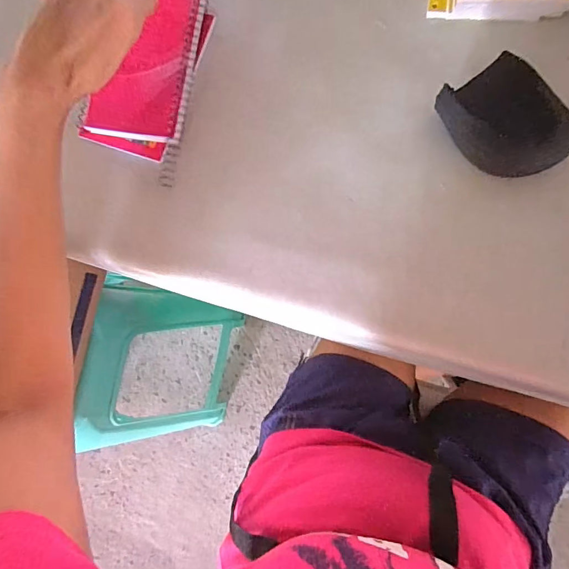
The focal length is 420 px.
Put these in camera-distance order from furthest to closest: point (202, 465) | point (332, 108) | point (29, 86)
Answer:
point (202, 465) → point (332, 108) → point (29, 86)

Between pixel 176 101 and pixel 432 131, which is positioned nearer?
pixel 432 131

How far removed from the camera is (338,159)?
0.327 m

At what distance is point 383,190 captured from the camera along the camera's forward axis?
0.319 meters

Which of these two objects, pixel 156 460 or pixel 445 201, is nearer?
pixel 445 201

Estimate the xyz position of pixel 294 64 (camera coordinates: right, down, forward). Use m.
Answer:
(0.008, -0.175, 0.347)

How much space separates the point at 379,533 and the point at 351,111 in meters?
0.339

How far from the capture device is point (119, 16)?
26.3cm

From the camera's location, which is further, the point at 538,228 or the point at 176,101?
the point at 176,101

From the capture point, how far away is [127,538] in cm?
111.5

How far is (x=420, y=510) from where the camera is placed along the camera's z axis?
1.137 feet

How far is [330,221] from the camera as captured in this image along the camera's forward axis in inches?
12.79

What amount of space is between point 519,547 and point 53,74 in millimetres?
551

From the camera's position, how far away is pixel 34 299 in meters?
0.279

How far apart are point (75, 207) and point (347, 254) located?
0.230 meters

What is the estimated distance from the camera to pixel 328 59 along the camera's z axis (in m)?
0.342

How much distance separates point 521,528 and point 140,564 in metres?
1.062

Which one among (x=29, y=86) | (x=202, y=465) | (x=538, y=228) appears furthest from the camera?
(x=202, y=465)

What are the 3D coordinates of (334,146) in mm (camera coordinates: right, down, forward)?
(38, -105, 329)

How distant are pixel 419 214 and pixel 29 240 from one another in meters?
0.269

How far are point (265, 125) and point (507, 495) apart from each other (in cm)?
43.0

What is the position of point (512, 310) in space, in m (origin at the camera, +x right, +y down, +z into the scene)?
(0.163, 0.019, 0.297)

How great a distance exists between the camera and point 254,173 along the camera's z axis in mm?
338
